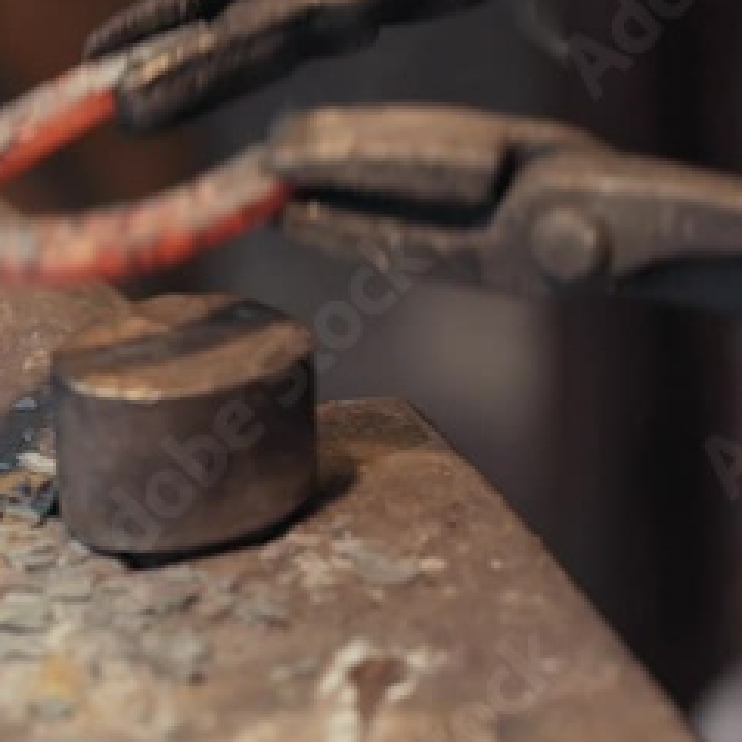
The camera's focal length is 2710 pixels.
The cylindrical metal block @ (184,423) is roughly 4.4 cm across.
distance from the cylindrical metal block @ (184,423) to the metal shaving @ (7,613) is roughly 4.4 cm
